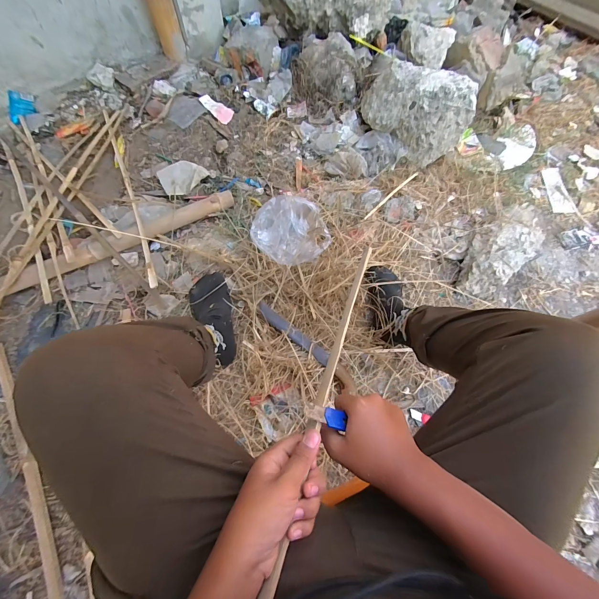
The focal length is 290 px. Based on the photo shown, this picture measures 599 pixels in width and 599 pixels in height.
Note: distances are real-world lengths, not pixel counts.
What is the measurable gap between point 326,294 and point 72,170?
862 mm

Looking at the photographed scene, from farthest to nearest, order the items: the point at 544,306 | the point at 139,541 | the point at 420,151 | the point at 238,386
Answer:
the point at 420,151 → the point at 544,306 → the point at 238,386 → the point at 139,541

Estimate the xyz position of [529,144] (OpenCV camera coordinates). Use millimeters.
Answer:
(812, -550, 1016)

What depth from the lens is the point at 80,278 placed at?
0.789m

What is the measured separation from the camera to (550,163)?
101.1 cm

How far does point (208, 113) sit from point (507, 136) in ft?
3.507

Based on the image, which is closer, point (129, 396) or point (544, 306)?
point (129, 396)

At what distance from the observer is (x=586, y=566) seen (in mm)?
581

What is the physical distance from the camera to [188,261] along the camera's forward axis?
82.4 centimetres

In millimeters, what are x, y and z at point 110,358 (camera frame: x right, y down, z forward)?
(-183, 57, 278)

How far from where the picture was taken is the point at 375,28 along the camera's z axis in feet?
3.308

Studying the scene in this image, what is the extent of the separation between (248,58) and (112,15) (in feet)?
1.468

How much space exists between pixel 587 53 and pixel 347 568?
1.936m

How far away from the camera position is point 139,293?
2.536ft

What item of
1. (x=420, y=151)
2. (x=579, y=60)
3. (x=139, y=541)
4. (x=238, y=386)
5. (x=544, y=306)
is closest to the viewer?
(x=139, y=541)

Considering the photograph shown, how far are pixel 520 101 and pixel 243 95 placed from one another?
1.012m

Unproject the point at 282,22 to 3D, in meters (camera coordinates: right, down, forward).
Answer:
(-0.064, -1.017, 1.053)

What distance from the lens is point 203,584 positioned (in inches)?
9.51

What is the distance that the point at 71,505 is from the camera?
257 millimetres

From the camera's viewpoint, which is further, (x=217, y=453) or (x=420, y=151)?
(x=420, y=151)

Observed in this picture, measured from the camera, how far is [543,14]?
1.232m

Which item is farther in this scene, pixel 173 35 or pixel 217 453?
pixel 173 35

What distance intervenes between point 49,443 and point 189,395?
12.3cm
